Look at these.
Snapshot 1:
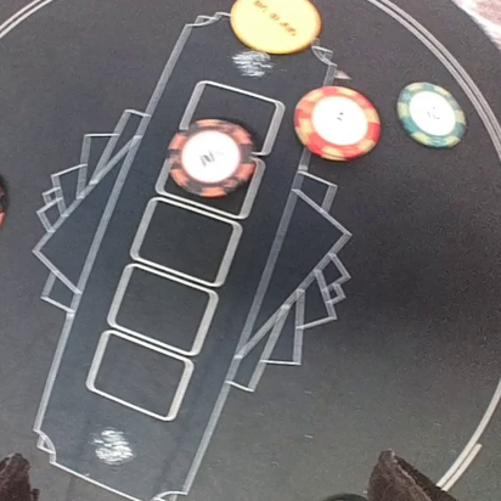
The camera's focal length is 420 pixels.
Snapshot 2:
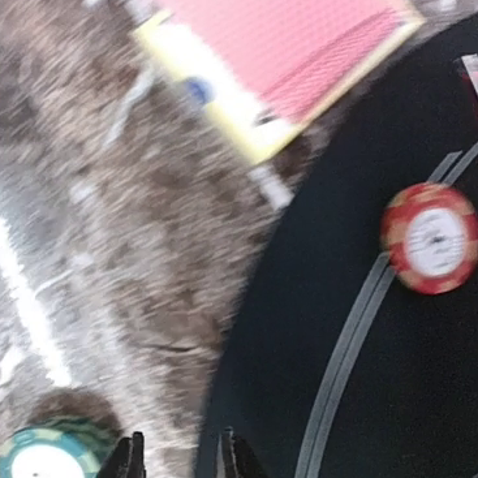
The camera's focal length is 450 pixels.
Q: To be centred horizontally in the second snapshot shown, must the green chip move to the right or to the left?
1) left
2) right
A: 2
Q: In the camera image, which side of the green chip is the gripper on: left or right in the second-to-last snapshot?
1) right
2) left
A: 2
